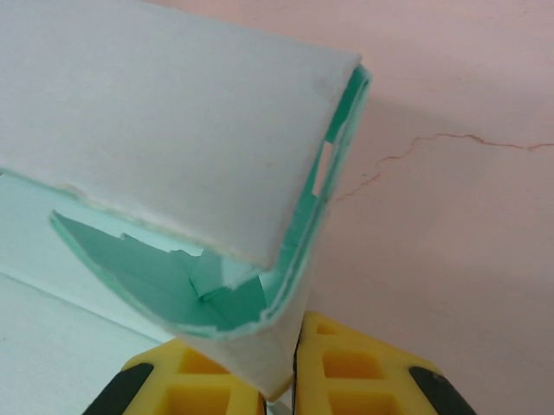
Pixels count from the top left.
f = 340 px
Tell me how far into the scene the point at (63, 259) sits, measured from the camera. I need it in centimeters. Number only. 14.9
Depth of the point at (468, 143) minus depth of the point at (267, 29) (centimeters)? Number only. -4.3
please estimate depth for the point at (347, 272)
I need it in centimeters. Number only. 13.7
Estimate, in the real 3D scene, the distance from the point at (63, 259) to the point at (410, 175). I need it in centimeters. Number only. 15.9
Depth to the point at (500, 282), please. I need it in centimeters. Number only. 13.0
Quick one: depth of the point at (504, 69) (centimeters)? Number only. 17.2
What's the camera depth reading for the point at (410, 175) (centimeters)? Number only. 15.2
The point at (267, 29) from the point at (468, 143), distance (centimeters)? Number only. 12.7
